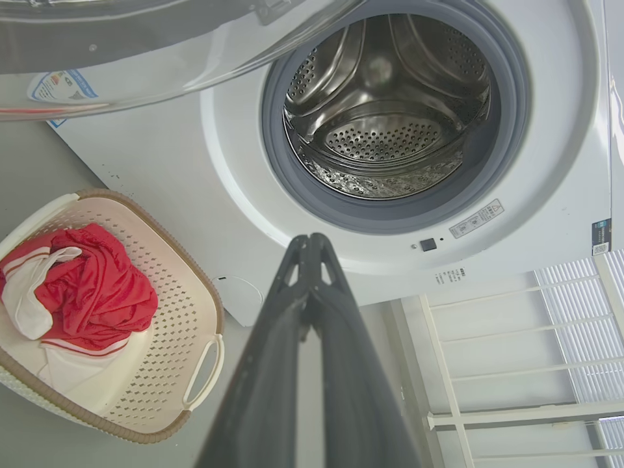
front-most of the cream laundry basket at pixel (194, 312), the steel drum at pixel (383, 123)	The cream laundry basket
the spot at pixel (519, 193) depth from viewpoint	45 centimeters
real distance the cream laundry basket at pixel (194, 312) to the steel drum at pixel (383, 123)	62 centimeters
Distance (the spot at pixel (194, 290), the spot at pixel (502, 420))	180 centimeters
the spot at pixel (419, 132)/the spot at pixel (194, 290) farther from lens	The spot at pixel (419, 132)
estimated depth of the spot at pixel (179, 307)	55 centimeters
